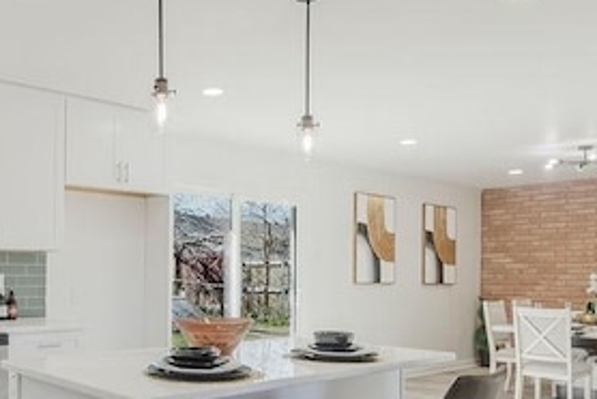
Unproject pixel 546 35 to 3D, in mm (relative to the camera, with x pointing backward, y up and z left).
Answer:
(-3684, 783, -1164)

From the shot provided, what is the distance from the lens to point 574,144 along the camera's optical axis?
6.56 metres

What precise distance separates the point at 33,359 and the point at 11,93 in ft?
7.36

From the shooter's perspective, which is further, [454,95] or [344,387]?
[454,95]

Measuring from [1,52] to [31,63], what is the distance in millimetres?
215

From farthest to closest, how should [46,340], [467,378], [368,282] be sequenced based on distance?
[368,282], [46,340], [467,378]

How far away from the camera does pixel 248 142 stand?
6.03 metres

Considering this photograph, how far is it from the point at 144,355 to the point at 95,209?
107 inches

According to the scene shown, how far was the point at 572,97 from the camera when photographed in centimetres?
488

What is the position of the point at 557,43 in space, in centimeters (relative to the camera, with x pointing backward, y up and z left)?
(-382, 77, -126)

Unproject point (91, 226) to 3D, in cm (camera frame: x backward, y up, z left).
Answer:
(-477, -20, 159)

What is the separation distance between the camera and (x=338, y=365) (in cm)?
223

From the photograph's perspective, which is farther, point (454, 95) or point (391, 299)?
point (391, 299)

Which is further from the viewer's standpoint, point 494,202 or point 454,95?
point 494,202

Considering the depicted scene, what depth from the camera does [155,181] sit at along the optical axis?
466cm

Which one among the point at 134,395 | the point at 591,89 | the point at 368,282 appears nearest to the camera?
the point at 134,395

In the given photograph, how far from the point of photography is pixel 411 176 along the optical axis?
8282 millimetres

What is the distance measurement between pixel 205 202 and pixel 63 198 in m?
1.91

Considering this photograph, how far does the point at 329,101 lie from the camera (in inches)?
186

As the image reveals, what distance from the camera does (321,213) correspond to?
7.02 m

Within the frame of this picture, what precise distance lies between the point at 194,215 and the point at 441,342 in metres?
4.30

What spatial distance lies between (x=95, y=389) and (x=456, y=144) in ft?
17.1

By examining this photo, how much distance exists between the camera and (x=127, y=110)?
4514 mm
